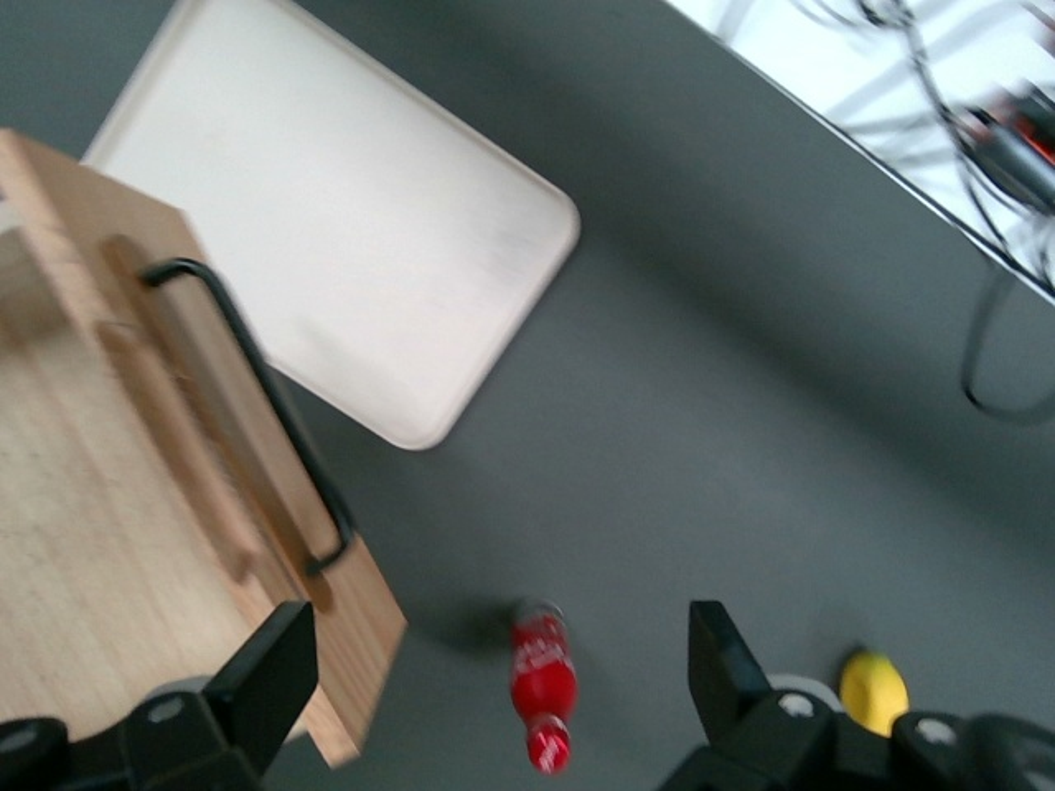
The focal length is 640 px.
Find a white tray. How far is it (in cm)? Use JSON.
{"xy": [383, 243], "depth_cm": 56.3}
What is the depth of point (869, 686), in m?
0.58
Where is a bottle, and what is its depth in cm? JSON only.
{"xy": [544, 688], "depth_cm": 46.9}
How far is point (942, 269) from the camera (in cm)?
58.8
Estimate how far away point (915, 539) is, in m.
0.61
